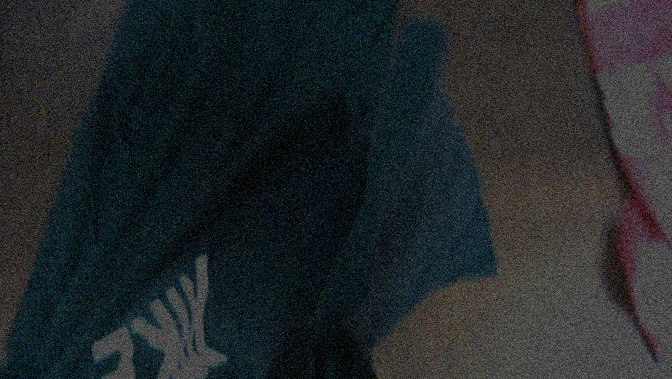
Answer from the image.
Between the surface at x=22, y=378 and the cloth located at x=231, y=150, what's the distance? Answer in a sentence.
It comes to 33.3 centimetres.
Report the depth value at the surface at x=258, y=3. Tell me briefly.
42.4 centimetres.
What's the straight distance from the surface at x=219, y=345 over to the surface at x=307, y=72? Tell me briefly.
Somewhere around 25.4 centimetres.
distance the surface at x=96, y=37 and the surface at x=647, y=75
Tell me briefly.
Approximately 54.7 centimetres.
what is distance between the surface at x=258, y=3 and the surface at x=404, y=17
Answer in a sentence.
It's about 15.1 centimetres.
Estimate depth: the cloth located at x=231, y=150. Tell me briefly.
About 40.3 centimetres from the camera.
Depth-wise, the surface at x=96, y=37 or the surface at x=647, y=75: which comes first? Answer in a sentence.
The surface at x=647, y=75 is nearer.
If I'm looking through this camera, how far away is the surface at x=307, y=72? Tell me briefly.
Around 39.0 centimetres.
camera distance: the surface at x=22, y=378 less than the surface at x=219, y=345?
No.
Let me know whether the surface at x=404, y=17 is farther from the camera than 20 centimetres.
Yes.
